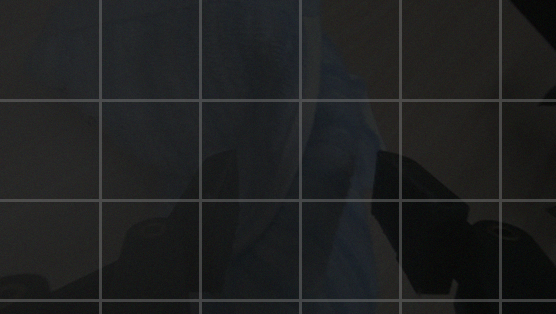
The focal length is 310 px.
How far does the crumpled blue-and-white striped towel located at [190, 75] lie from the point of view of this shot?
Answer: 4.6 inches
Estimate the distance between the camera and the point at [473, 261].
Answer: 2.5 inches
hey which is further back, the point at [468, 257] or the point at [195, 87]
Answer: the point at [195, 87]
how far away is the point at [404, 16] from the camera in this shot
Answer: 10.0 inches
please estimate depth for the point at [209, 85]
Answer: 4.6 inches
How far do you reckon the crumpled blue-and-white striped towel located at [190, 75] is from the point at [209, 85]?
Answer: 0.3 inches
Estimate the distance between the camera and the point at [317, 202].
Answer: 4.3 inches
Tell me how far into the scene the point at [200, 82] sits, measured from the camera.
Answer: 4.6 inches
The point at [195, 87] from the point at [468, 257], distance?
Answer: 4.0 inches
